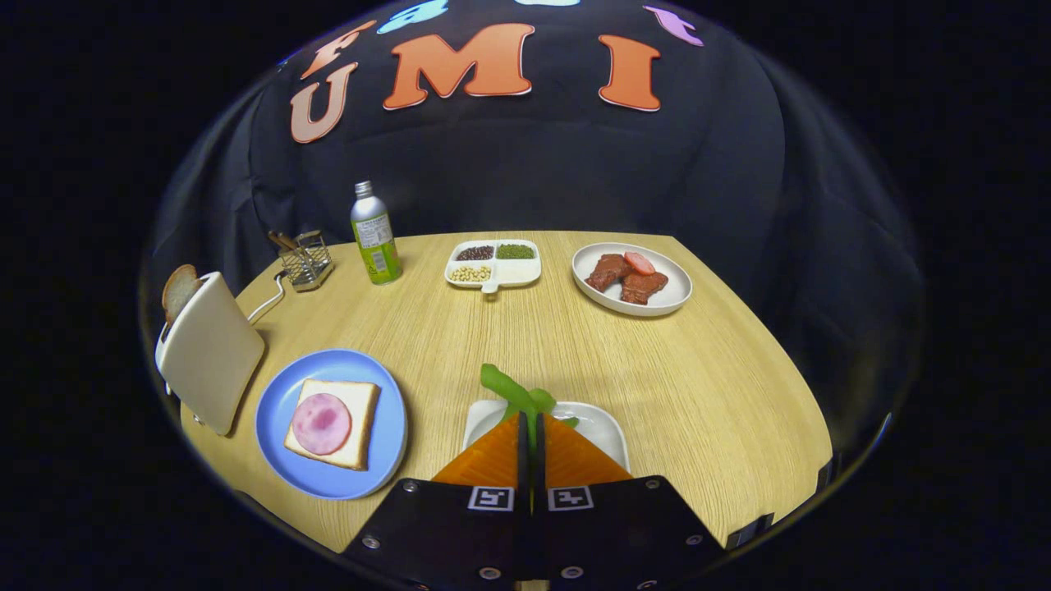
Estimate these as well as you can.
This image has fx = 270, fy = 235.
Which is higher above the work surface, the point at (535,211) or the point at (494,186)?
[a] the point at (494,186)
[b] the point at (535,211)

a

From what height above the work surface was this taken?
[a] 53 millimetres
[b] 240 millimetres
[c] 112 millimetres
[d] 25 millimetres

b

